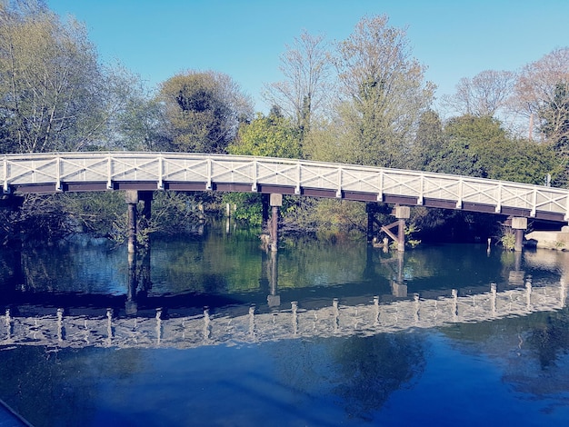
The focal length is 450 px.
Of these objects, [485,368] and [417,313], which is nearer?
[485,368]

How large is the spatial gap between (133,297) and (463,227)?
25.2 m

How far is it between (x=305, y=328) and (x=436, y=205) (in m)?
14.5

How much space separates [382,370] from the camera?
11328 millimetres

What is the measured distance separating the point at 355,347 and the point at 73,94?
24055mm

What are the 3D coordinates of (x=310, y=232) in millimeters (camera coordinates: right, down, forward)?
(2052, 1476, 35875)

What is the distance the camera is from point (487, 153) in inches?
1340

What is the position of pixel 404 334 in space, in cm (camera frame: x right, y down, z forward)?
(361, 366, 1366)

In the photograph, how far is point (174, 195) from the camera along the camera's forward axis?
33625 millimetres

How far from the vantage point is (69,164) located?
73.1 feet

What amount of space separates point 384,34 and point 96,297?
2540cm

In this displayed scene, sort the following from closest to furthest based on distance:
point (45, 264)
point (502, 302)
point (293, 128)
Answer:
point (502, 302) → point (45, 264) → point (293, 128)

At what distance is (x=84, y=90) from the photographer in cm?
2852

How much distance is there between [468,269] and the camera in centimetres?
2325

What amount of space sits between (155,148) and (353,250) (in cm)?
2043

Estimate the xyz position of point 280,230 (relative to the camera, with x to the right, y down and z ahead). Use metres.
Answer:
(-0.31, 1.26, 33.94)

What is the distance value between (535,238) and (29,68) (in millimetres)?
33021

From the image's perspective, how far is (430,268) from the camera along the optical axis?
2339 cm

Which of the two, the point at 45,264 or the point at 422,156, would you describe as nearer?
the point at 45,264

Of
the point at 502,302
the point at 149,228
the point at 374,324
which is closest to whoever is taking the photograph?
the point at 374,324

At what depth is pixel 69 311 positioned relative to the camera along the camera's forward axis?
15375 mm

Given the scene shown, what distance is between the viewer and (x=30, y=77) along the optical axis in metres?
26.2

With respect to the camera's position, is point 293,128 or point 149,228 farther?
point 293,128
